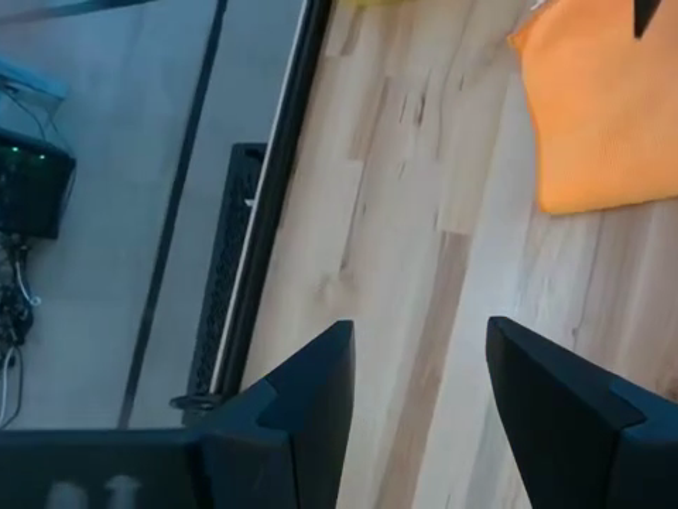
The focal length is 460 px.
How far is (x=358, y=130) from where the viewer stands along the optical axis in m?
0.481

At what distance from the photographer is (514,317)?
36.5 cm

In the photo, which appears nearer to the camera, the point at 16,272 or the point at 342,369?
the point at 342,369

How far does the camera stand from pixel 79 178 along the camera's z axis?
2.503 metres

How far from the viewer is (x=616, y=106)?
0.340 metres

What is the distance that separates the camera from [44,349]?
8.032ft

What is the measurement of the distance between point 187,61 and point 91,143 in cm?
76.6

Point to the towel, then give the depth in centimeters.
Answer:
[640, 113], 32.9 centimeters

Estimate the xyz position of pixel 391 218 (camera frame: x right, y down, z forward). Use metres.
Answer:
(0.052, -0.035, 0.443)

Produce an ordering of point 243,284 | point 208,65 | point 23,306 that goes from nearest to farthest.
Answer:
point 243,284 < point 208,65 < point 23,306

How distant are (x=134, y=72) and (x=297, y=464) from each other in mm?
2673

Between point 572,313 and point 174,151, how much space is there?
2.030m

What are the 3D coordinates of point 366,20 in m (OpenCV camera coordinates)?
(0.031, -0.255, 0.498)

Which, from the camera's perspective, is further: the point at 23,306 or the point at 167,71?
the point at 23,306

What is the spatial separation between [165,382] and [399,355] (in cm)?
170.9

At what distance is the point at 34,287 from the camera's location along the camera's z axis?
8.516 feet

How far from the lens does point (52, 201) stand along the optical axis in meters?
2.515

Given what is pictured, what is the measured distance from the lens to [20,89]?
2685mm
